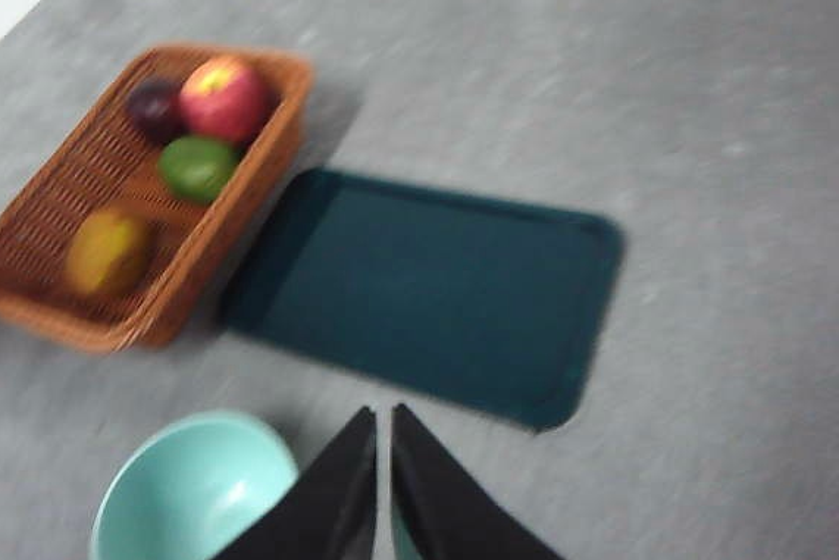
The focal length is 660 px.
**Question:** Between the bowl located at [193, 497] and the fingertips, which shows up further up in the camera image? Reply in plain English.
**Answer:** The fingertips are further up in the camera image.

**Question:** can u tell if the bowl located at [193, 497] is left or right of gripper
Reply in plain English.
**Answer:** The lateral correction needed for the bowl located at [193, 497] is to the left.

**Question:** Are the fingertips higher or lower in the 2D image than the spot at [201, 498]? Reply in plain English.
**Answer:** The fingertips are higher in the 2D image.

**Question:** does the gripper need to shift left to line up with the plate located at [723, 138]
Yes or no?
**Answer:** No

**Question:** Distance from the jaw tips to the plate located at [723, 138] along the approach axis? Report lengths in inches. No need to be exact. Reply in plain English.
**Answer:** The gripper's remaining advance to be level with the plate located at [723, 138] is 15 inches.

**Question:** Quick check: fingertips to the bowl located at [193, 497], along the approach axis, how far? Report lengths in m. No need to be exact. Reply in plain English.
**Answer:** Along the tool axis, the bowl located at [193, 497] sits beyond the tool tip by 0.23 meters.

